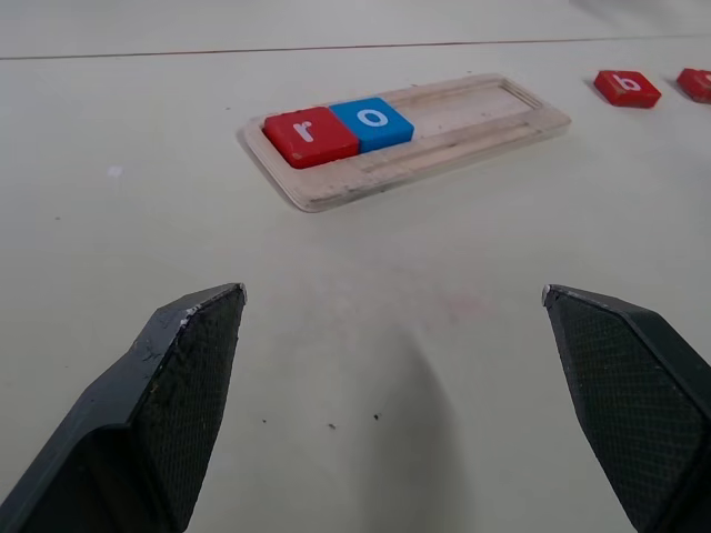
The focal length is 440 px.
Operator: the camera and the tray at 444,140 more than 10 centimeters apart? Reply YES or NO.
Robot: YES
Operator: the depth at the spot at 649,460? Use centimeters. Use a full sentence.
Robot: The estimated depth of the spot at 649,460 from the camera is 6.6 centimeters.
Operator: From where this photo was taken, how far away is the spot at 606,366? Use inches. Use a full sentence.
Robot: Seen from the camera, the spot at 606,366 lies at a depth of 3.1 inches.
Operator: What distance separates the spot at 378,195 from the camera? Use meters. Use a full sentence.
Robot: In this image, the depth of the spot at 378,195 is roughly 0.180 meters.
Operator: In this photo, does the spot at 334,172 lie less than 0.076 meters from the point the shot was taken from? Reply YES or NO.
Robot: NO
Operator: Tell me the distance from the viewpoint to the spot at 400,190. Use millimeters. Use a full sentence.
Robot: The spot at 400,190 lies at roughly 185 millimeters from the camera.
